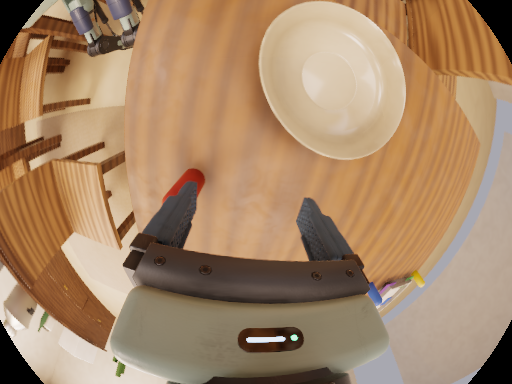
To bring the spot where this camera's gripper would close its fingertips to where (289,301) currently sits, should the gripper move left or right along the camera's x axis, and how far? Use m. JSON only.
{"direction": "right", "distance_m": 0.017}

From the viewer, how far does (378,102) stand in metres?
0.16

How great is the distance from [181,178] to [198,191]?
2.5cm

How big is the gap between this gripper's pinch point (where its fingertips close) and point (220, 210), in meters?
0.10

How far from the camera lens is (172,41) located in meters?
0.14

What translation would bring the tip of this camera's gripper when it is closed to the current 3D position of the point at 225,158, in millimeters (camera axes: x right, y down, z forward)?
(-33, -52, 58)

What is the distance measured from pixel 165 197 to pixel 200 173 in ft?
0.23

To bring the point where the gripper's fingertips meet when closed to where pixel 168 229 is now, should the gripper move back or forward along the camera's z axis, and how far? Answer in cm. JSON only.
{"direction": "back", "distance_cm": 7.0}

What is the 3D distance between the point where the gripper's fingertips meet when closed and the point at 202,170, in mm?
98

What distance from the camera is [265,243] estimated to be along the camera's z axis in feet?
0.92

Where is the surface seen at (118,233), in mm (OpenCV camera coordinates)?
(-721, 218, 684)

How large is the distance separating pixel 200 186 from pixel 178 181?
0.099 feet

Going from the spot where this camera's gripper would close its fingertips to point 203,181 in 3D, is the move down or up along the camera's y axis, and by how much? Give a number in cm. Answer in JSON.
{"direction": "up", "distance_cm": 2.4}

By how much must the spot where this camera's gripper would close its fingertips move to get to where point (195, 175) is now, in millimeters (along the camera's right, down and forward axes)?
(-67, -30, 45)

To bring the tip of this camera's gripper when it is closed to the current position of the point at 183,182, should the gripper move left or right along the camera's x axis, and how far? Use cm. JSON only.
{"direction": "left", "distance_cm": 7.2}

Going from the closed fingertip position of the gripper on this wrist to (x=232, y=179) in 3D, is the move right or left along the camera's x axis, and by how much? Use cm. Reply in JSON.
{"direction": "left", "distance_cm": 2.5}

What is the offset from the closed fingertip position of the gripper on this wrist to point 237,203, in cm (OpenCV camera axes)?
(-2.0, 0.6, 8.8)

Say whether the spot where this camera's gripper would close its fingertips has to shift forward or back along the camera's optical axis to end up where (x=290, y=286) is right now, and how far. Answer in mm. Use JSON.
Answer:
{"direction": "back", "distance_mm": 98}

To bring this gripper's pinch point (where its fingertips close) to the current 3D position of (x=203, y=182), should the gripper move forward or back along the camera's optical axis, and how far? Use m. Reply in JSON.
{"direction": "forward", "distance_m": 0.060}

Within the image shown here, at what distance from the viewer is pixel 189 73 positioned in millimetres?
159
